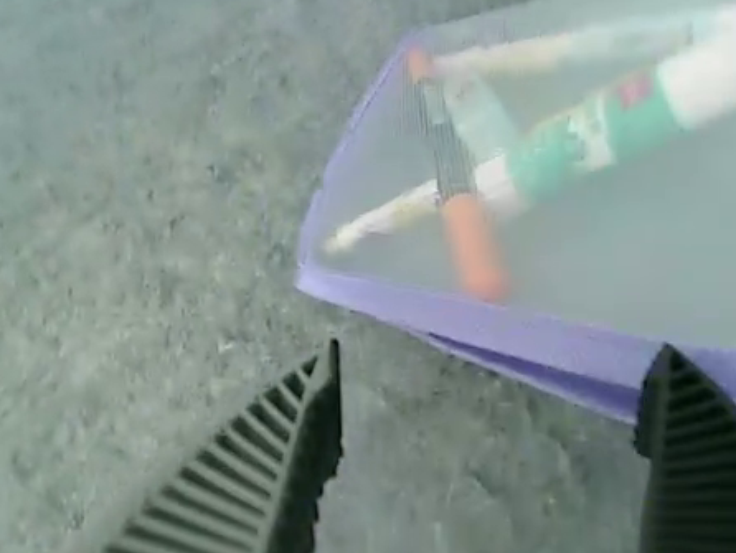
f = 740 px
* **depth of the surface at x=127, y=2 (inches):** 14
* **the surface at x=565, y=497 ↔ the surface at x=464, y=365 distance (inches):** 2
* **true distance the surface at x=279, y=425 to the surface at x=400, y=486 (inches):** 7
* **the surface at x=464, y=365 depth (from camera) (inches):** 11
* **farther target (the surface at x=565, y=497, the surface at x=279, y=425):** surface at x=565, y=497
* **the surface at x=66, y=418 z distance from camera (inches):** 12
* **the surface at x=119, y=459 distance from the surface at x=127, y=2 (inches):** 8
